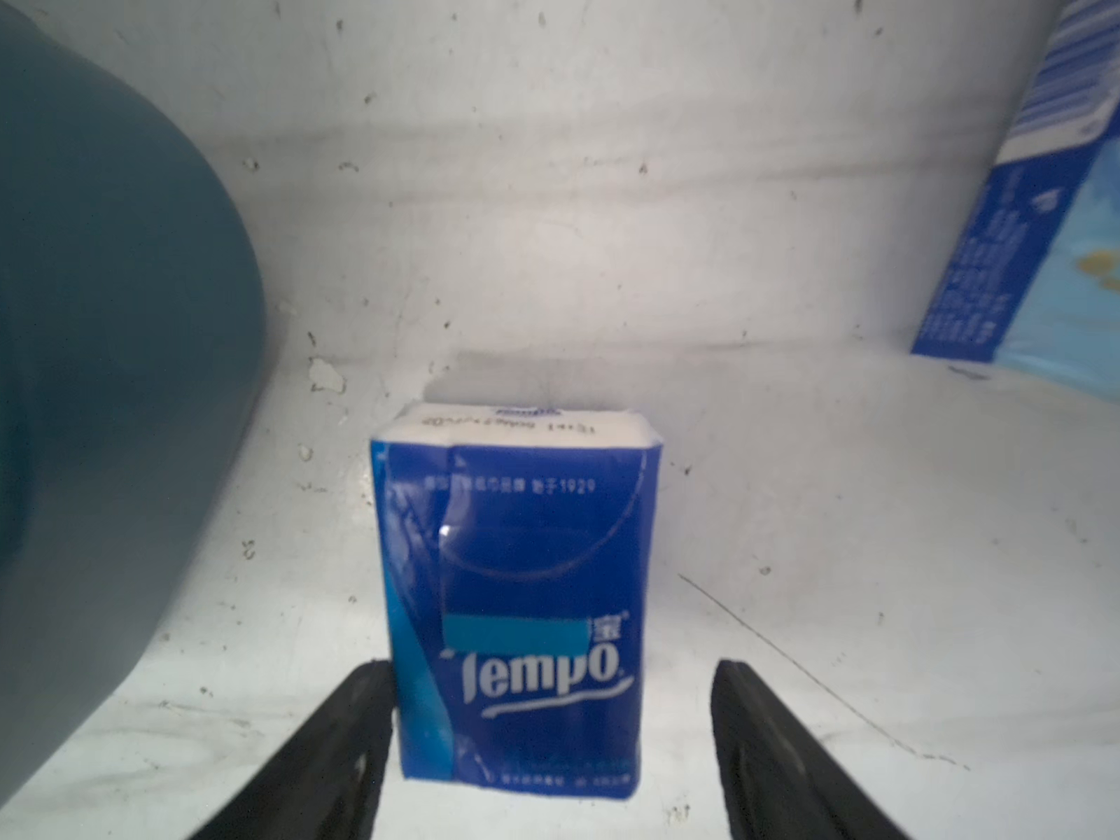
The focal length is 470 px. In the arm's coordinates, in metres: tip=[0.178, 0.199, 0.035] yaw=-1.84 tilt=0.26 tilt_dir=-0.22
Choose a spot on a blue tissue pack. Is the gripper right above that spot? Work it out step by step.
Blue tissue pack: pixel (519, 596)
Where the gripper would land: (558, 689)
Error right in the picture ≈ -0.008 m
Error up in the picture ≈ 0.024 m
Picture right, in the arm's axes = (cos(yaw), sin(yaw)) = (cos(-1.84), sin(-1.84)) = (-0.266, -0.964)
Picture up, in the arm's axes = (-sin(yaw), cos(yaw)) = (0.964, -0.266)
Move = error right × picture right + error up × picture up = -0.008 × (-0.266, -0.964) + 0.024 × (0.964, -0.266) = (0.025, 0.001) m
Goal = tip + move = (0.178, 0.199) + (0.025, 0.001) = (0.203, 0.200) m
Length of the move = √(0.025² + 0.001²) = 0.025 m
Lined up (within 0.02 m)? 0.025 ≥ 0.02, so no
